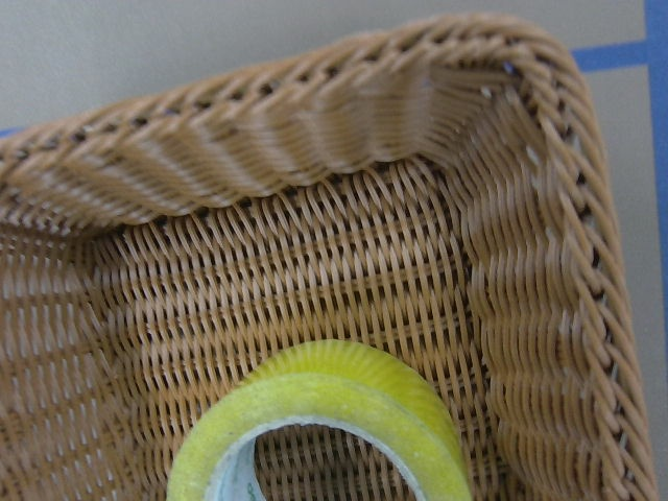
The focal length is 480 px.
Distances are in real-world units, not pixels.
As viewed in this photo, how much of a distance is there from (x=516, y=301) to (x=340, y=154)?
3.58 inches

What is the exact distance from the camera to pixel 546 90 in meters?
0.148

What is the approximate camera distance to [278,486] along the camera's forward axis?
9.35 inches

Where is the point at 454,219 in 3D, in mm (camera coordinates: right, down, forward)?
(53, -14, 213)

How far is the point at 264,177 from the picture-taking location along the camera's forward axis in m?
0.206

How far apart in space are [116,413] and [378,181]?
6.76 inches

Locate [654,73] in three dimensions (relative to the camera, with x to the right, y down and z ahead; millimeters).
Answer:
(138, -77, 207)

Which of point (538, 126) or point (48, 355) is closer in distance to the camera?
point (538, 126)

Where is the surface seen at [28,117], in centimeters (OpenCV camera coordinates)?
(-16.0, -7.1, 25.3)

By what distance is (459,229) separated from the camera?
0.214 meters

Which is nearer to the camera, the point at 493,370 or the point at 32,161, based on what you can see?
the point at 32,161

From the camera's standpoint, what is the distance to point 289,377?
0.180 metres

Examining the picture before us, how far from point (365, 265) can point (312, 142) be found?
0.065 metres

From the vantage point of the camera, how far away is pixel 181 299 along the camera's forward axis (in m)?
0.233

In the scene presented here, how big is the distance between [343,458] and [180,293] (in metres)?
0.111

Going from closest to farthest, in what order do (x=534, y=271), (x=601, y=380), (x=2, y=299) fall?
1. (x=601, y=380)
2. (x=534, y=271)
3. (x=2, y=299)

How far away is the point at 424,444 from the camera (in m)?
0.171

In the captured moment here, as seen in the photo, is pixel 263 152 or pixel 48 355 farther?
pixel 48 355

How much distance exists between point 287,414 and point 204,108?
112mm

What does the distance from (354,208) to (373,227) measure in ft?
0.040

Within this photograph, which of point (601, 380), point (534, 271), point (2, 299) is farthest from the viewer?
point (2, 299)

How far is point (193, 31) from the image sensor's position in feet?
0.775

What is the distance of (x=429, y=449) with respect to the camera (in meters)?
0.172
